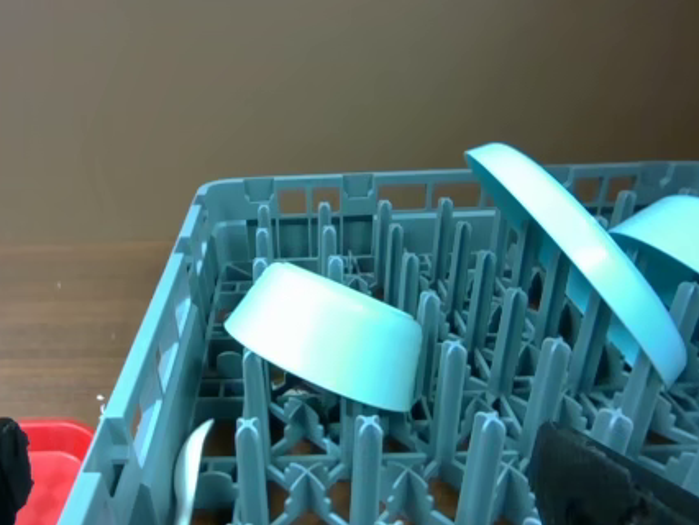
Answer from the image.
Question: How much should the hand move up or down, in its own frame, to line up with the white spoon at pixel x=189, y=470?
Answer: Down 14.4 cm.

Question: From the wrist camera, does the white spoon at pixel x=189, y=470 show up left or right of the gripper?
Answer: Left.

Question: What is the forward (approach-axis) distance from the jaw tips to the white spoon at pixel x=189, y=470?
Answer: Roughly 12.9 cm.

